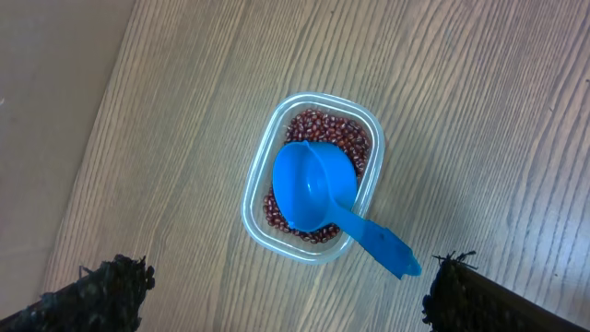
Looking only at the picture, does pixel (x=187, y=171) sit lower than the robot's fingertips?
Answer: No
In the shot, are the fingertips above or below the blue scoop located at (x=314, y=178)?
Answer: Below
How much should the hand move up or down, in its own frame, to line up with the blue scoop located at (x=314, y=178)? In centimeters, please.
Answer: Down 7.0 centimeters
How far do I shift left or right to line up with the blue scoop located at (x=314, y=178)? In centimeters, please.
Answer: Right 2.2 centimeters
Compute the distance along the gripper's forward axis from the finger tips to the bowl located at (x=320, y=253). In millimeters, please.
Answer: Roughly 154 millimeters
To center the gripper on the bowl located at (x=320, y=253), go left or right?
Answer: Right
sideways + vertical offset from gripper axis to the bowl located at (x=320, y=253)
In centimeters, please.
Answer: Right 2.6 centimeters; down 12.5 centimeters
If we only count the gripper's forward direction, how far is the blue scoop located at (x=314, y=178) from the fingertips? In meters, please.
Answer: Roughly 0.203 meters
